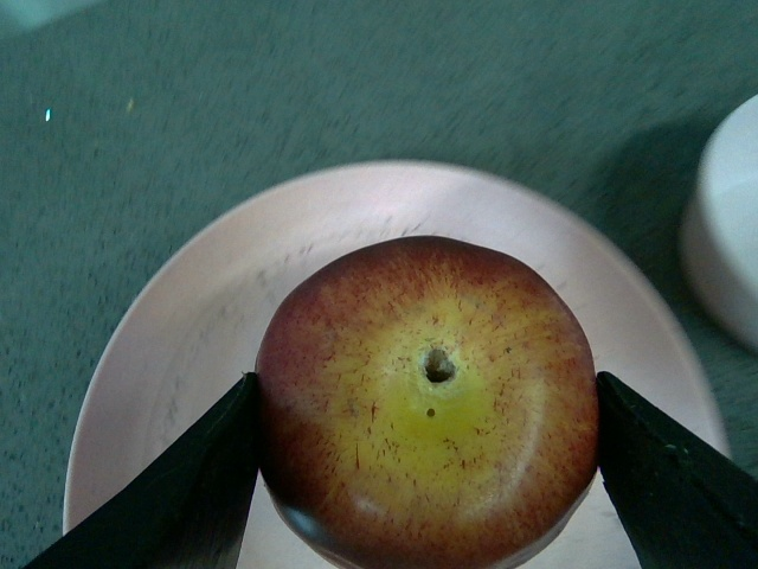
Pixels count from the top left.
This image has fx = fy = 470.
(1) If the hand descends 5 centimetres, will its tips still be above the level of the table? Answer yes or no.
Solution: Yes
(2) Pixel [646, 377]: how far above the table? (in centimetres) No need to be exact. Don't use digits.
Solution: Two centimetres
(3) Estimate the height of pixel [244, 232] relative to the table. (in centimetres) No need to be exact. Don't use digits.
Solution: Two centimetres
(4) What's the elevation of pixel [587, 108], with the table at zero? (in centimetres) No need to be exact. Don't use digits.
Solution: Zero centimetres
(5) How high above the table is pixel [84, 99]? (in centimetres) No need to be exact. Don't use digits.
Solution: Zero centimetres
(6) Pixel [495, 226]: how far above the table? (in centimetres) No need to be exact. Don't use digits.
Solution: Two centimetres
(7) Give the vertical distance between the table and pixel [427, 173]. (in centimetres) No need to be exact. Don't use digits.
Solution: Three centimetres
